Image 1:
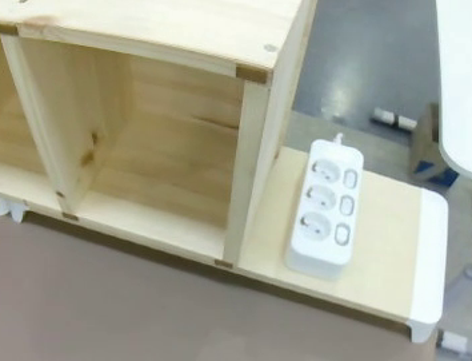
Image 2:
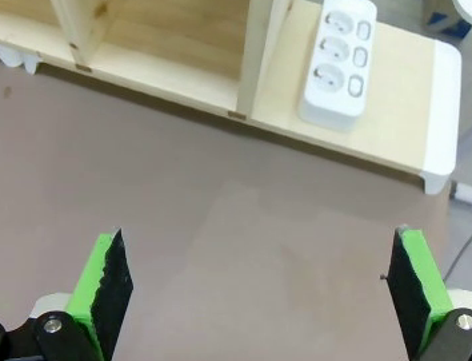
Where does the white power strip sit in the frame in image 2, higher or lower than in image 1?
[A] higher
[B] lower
A
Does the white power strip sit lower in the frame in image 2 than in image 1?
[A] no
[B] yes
A
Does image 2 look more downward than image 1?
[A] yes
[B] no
A
